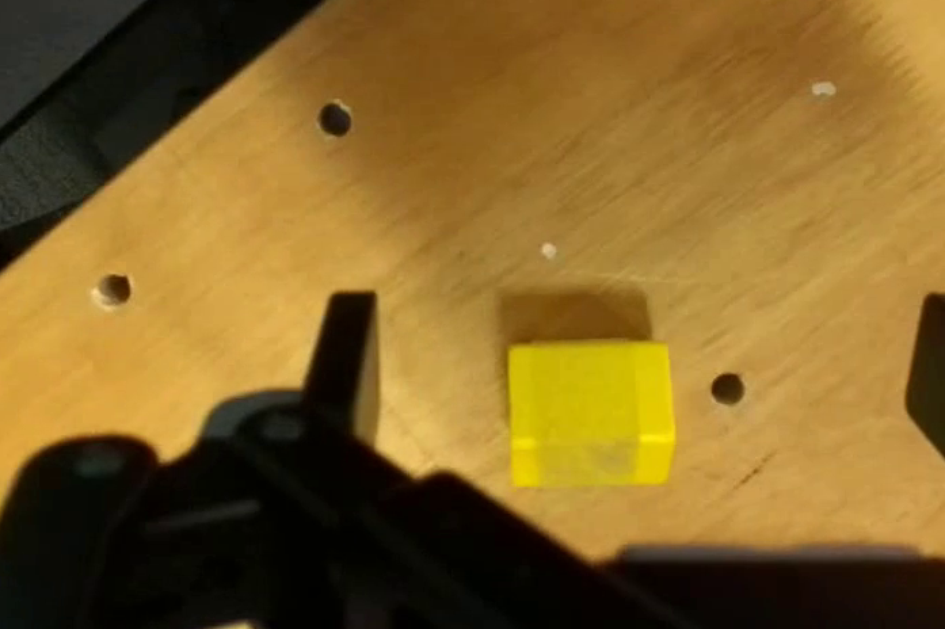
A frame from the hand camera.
Is the small yellow block @ x=590, y=387 more than 0.08 m wide, edge to edge?
Options: Yes | No
No
